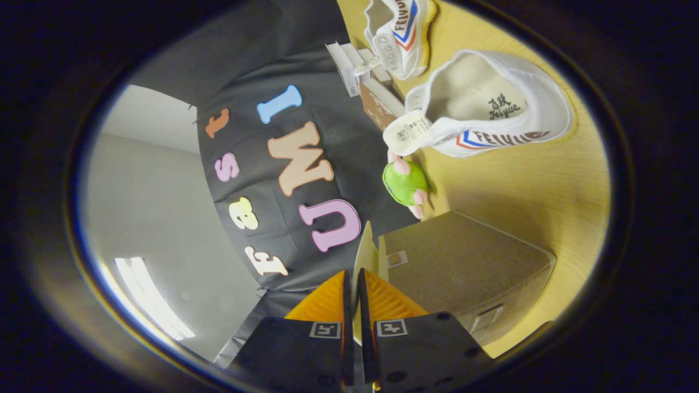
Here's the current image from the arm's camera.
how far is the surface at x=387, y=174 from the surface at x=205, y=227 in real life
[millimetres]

1564 mm

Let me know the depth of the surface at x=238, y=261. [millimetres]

1197 mm

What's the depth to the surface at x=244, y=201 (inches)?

40.8 in

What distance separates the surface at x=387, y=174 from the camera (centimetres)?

47.7 cm

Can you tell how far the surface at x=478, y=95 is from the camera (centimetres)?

9.4 cm

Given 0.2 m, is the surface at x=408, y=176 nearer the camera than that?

Nope

